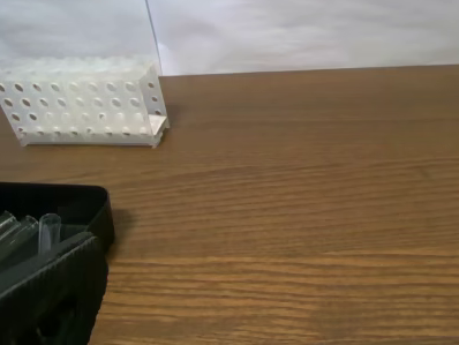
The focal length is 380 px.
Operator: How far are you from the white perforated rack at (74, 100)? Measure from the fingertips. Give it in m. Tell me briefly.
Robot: Estimated at 0.440 m.
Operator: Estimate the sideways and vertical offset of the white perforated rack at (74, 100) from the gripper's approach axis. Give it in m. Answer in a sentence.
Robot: Move the gripper 0.261 m to the left and 0.097 m down.
